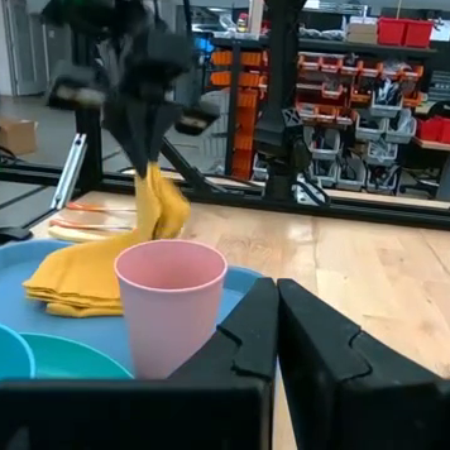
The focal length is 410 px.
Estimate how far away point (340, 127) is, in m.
2.35
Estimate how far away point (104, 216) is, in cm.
67.1
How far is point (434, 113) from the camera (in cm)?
250.8
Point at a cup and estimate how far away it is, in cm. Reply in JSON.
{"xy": [171, 271], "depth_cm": 33.5}
